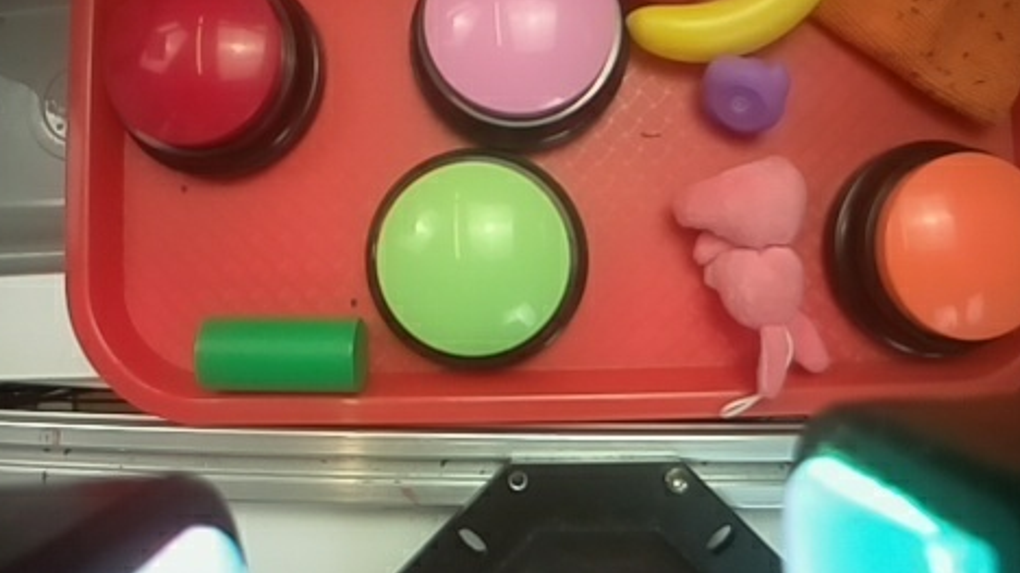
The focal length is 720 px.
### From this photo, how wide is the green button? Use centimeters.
8.1

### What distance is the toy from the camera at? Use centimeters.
26.2

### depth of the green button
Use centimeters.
25.9

